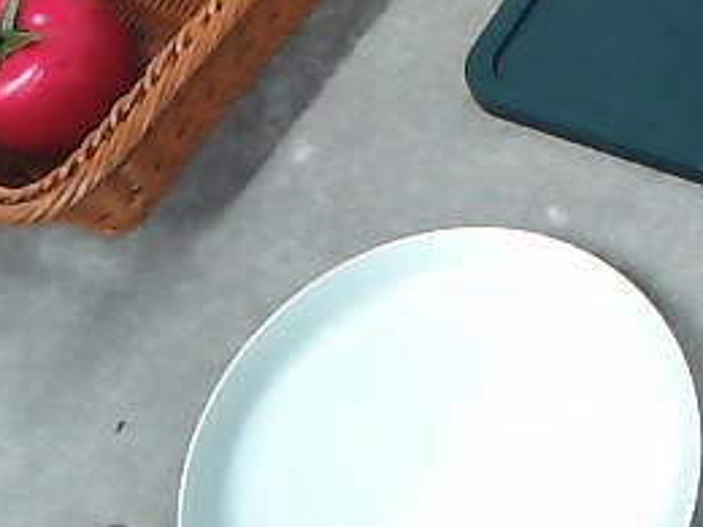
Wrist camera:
Out of pixel column 607, row 322 and pixel column 68, row 304, which one is the farther away?
=> pixel column 68, row 304
how far pixel column 607, row 322 from pixel column 609, row 139
(in m) Leave out the unit.
=> 0.083
camera to pixel column 82, row 398 distance pls
(in m) Leave out the unit.
=> 0.509
